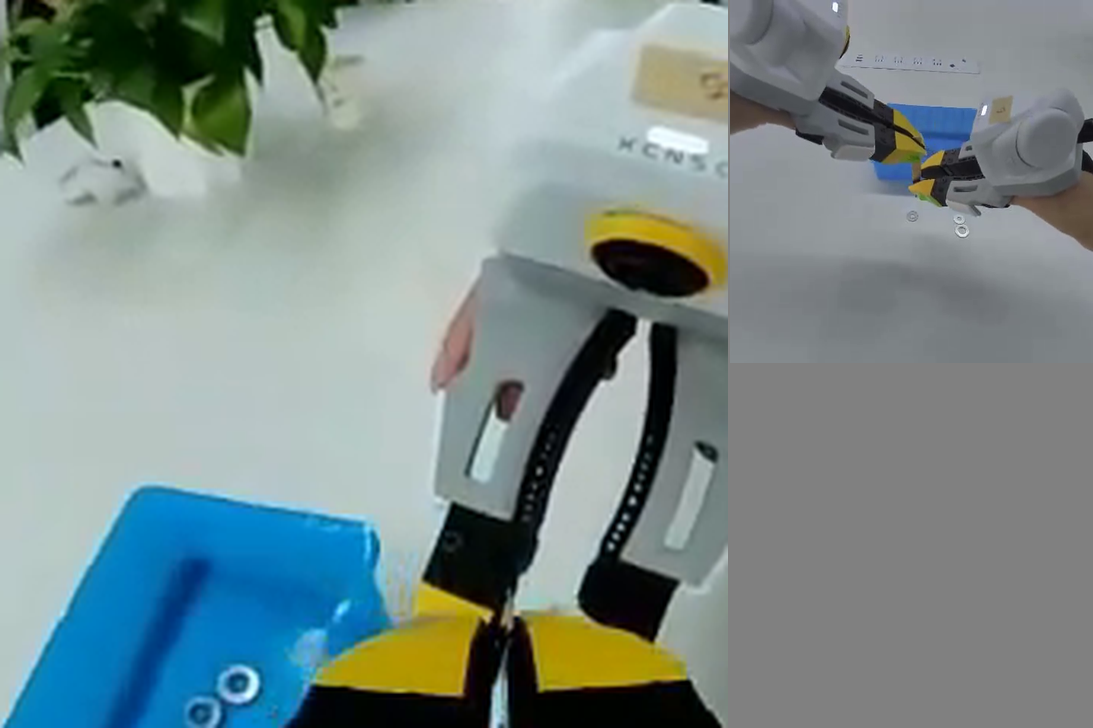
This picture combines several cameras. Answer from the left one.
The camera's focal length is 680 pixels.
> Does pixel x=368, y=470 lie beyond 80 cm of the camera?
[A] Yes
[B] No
[B]
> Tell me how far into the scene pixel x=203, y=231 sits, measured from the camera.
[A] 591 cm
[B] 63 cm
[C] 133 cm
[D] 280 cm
[B]
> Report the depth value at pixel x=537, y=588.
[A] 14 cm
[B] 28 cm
[B]
